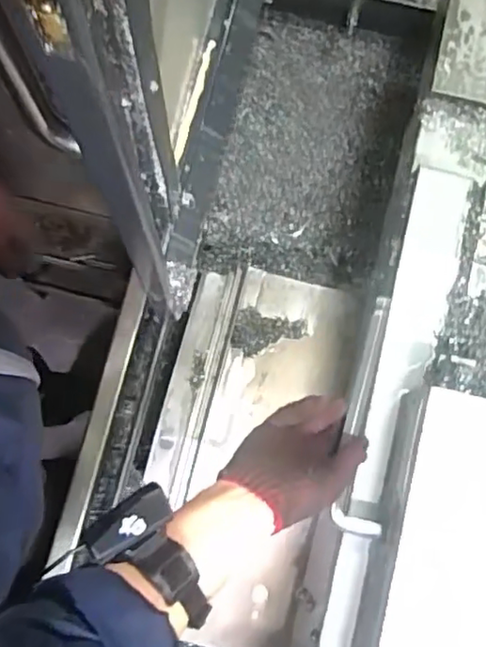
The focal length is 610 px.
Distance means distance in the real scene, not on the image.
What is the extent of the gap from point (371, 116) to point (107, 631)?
1010 millimetres

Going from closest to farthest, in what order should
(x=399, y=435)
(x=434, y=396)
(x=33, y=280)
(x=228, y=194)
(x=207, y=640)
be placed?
(x=434, y=396) < (x=399, y=435) < (x=207, y=640) < (x=228, y=194) < (x=33, y=280)

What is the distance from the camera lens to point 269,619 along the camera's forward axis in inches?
31.98

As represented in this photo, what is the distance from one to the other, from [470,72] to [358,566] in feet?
2.092

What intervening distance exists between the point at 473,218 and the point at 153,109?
42.9 cm

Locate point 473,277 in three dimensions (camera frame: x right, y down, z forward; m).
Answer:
(0.264, -0.053, 0.704)

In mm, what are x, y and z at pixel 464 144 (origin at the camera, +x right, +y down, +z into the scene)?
(281, -227, 784)

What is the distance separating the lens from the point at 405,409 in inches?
25.94

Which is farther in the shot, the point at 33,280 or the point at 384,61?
the point at 33,280

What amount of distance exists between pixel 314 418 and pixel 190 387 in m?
0.284

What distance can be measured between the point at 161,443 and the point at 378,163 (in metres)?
0.653

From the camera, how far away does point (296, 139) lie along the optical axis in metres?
1.132

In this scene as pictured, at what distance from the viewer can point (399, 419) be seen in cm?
65.7

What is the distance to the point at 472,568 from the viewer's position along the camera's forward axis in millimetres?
558

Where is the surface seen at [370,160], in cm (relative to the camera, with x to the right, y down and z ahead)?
(23.4, -29.9, 112.7)

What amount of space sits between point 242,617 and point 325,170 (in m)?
0.762

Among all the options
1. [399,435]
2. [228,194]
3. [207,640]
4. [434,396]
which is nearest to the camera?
[434,396]

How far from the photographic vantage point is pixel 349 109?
115.3 centimetres

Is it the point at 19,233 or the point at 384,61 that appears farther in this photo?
the point at 384,61

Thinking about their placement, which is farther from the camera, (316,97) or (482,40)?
(316,97)

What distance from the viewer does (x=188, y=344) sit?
88.0 cm

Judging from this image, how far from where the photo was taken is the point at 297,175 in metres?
1.117

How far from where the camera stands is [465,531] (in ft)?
1.863
